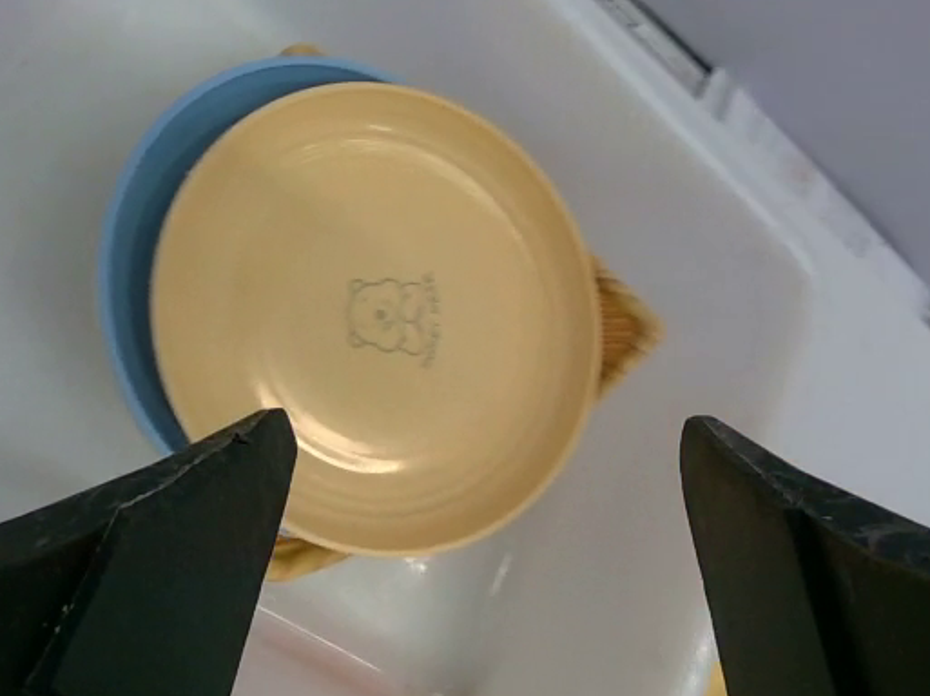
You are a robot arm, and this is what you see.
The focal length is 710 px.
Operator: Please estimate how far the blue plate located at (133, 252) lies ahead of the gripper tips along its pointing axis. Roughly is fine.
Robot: 0.10 metres
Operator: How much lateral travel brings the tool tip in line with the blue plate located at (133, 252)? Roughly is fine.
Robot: left: 0.12 metres
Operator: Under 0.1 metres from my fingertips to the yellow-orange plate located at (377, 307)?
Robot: no
